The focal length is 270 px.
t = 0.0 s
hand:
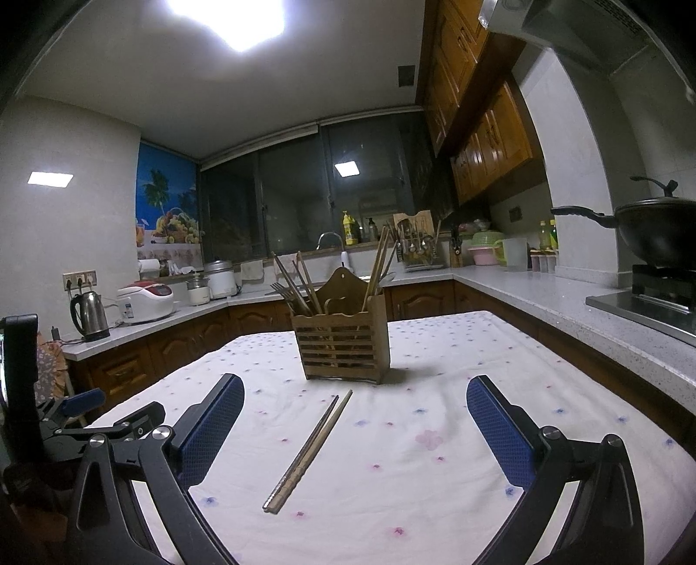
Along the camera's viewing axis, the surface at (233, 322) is 163.7 centimeters out.
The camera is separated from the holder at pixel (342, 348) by 41.6 centimeters.
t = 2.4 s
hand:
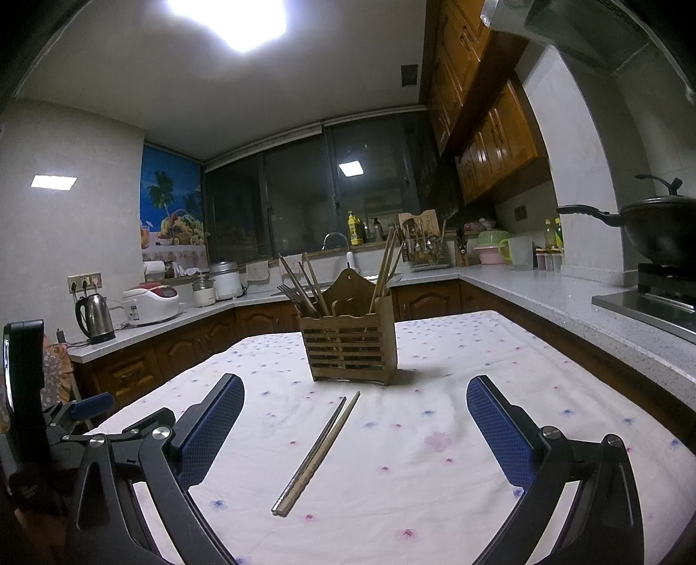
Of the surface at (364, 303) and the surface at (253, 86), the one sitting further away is the surface at (253, 86).
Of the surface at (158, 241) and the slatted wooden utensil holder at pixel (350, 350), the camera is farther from the surface at (158, 241).
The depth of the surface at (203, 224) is 228.6 centimeters.
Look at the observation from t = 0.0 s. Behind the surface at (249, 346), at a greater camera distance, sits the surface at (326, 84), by 81.6 centimeters.
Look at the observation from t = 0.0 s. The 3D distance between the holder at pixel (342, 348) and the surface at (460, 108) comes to 136.3 centimeters.
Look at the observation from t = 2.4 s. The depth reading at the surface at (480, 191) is 144.1 centimeters.
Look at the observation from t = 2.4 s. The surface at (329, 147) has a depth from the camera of 207.9 centimeters.
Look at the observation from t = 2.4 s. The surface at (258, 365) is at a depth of 55.3 centimeters.
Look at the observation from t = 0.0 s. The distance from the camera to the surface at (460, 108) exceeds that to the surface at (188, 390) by 63.7 centimeters.
